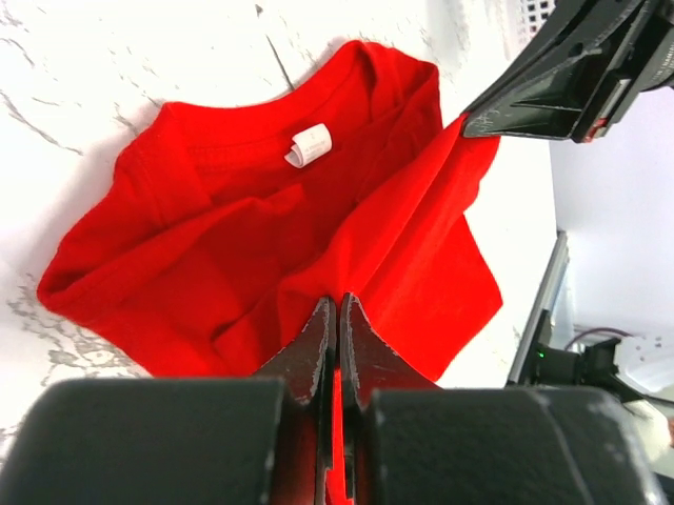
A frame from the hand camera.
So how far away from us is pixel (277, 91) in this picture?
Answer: approx. 21.3 centimeters
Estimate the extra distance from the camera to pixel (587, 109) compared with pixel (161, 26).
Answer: approx. 11.5 centimeters
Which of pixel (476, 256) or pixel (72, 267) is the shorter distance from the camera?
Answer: pixel (72, 267)
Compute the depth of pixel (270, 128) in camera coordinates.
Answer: approx. 20.6 centimeters
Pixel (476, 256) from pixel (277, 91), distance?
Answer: approx. 27.2 centimeters
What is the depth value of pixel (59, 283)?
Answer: approx. 13.7 centimeters
